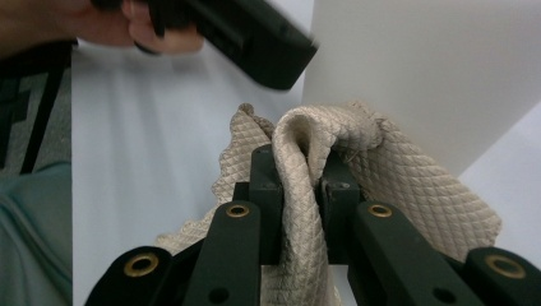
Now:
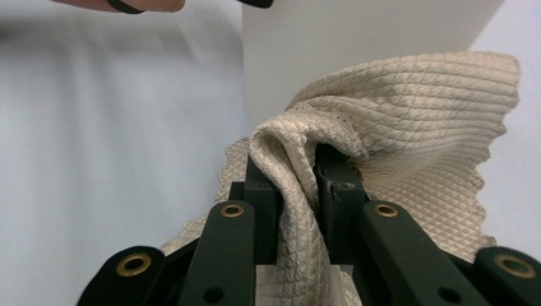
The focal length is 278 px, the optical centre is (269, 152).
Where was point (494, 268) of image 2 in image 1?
on the gripper
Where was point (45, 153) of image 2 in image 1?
[150, 175]
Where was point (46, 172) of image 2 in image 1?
[153, 193]
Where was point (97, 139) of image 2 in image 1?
[193, 164]
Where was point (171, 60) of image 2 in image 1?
[251, 89]
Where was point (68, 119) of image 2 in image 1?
[166, 143]
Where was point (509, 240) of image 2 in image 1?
out of view
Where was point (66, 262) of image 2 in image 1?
hidden
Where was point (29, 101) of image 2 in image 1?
[132, 125]
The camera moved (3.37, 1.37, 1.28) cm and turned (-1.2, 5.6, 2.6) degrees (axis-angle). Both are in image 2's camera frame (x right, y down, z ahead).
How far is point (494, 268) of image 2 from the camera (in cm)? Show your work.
Match in image 1: it moves with the camera, so can't triangulate
Depth ≈ 5.4 cm
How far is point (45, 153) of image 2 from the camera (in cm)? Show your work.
Match in image 1: (150, 175)
Lens distortion: small
Without the rotation = (150, 175) rotated by (1.2, -5.6, -2.6) degrees = (118, 176)
Shift in x = 118 - 45 = 73 px
Pixels from centre = 118 - 269 = -151 px
Depth = (focal length × move right - pixels from centre × move ahead) / shift = (278 × 3.37 - (-151) × 1.28) / 73 = (936.86 - (-193.28)) / 73 = 1130.14 / 73 = 15.5 cm
